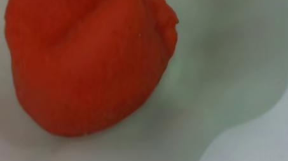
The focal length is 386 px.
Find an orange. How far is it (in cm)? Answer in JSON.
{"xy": [86, 40], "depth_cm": 15.6}
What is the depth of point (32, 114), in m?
0.187
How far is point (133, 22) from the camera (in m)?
0.165
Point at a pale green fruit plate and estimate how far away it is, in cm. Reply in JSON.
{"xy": [236, 59], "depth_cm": 19.6}
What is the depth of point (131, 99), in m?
0.178
